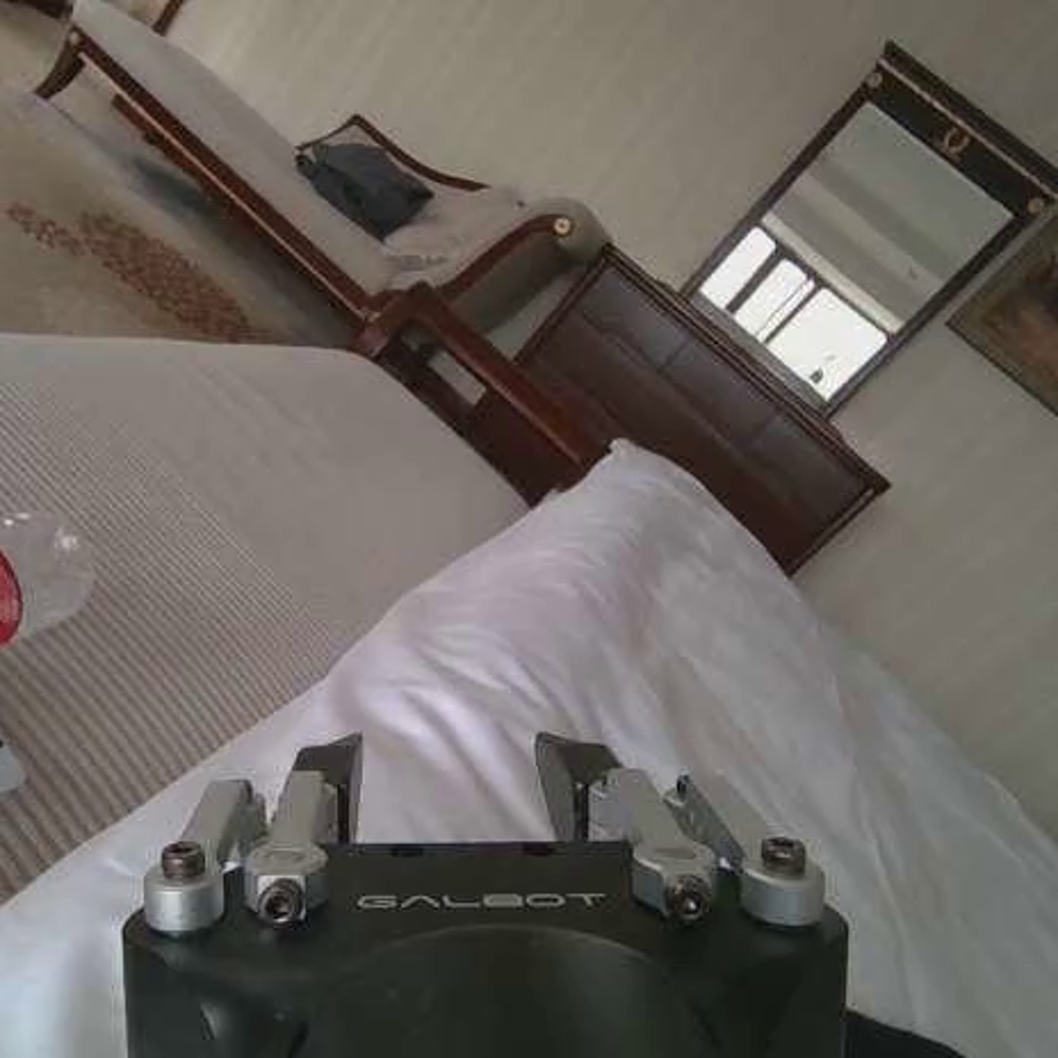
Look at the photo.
From where the picture was taken, the dark dresser seen at (625, 354) is about 10 feet away.
Seen from the camera, the black fabric seen at (352, 176) lies at a depth of 10 feet.
